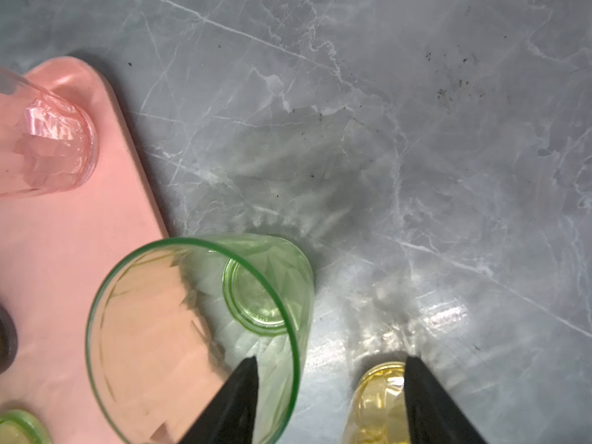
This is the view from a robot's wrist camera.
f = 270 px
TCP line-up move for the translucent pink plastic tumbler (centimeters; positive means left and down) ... [17.1, -5.6]
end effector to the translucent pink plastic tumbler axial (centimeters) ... 8.5
